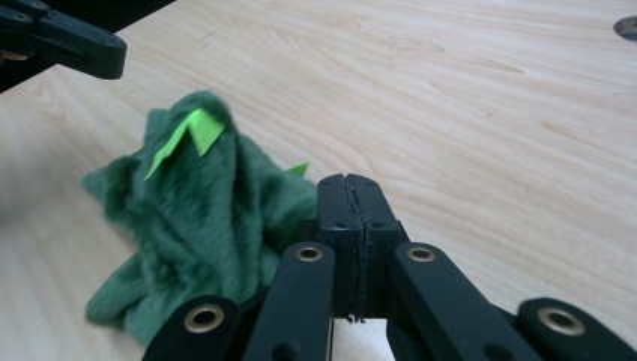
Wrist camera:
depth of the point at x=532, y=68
27.3 centimeters
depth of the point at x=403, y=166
23.1 centimeters
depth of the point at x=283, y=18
40.3 centimeters
